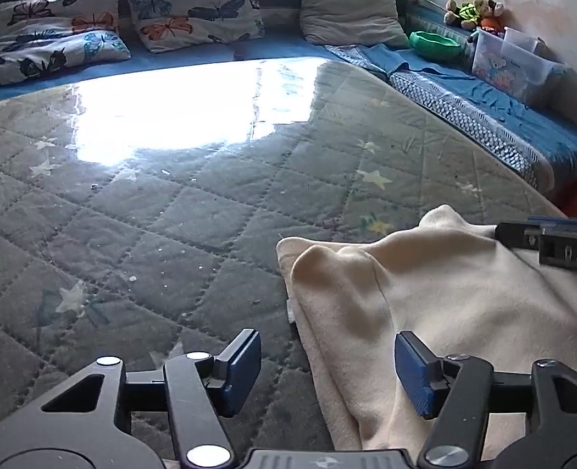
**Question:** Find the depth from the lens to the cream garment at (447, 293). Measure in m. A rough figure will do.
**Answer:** 0.21 meters.

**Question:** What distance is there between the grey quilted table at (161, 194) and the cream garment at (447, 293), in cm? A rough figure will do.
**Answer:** 19 centimeters.

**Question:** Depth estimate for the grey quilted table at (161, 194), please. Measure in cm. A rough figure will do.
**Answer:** 27 centimeters.

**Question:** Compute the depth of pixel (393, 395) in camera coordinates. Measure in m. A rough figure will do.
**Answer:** 0.16 meters.

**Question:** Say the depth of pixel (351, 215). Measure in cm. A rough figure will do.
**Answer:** 28 centimeters.

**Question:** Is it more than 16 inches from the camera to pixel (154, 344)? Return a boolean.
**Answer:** False

